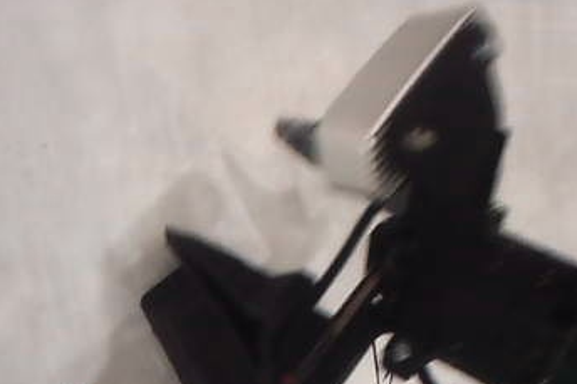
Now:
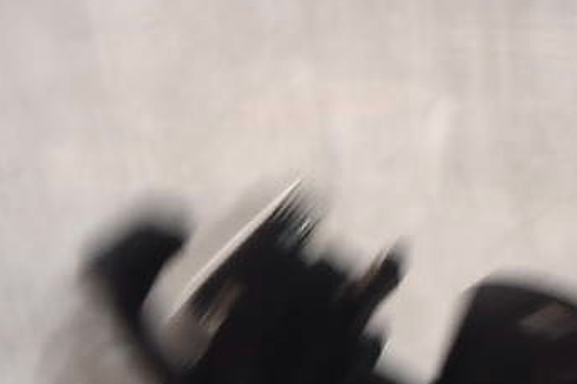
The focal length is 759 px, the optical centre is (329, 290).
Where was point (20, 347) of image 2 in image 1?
[44, 325]
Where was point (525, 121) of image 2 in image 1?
[555, 99]
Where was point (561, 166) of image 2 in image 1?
out of view
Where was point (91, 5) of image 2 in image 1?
out of view
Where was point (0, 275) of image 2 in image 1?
[23, 251]
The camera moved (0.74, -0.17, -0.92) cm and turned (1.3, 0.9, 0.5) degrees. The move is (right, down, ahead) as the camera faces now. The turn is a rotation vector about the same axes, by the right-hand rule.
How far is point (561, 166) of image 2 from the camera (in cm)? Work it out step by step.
Match in image 1: out of view, so can't triangulate
Depth ≈ 63.6 cm
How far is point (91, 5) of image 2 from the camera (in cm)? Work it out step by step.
Match in image 1: out of view, so can't triangulate
Depth ≈ 32.2 cm
